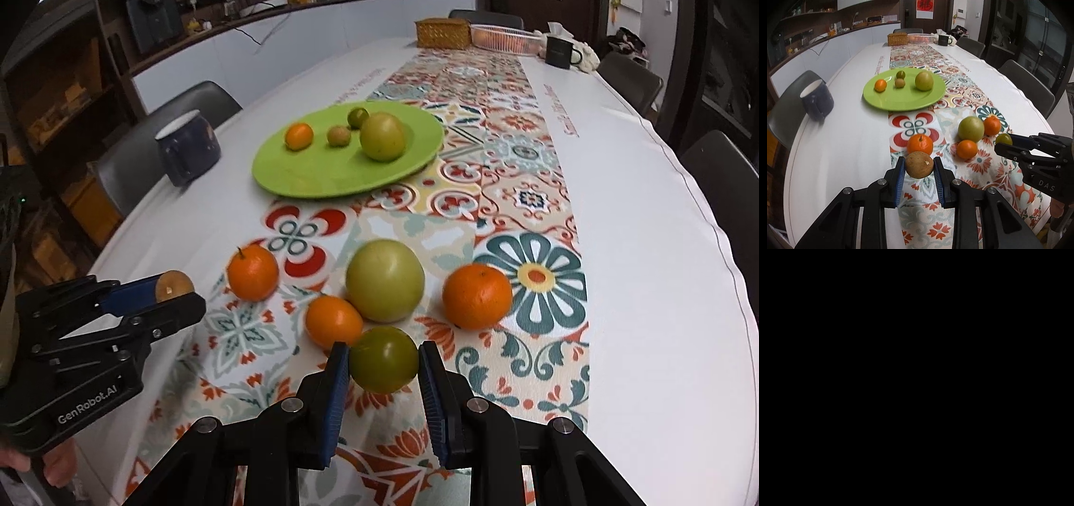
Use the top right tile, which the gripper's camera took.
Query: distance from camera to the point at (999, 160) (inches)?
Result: 7.2
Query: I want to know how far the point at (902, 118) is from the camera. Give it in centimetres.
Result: 23.8
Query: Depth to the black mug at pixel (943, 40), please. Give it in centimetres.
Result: 73.3
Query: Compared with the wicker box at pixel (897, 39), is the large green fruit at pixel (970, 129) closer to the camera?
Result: yes
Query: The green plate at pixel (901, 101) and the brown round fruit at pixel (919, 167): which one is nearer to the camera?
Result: brown round fruit
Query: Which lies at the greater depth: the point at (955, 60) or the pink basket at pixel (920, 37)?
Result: pink basket at pixel (920, 37)
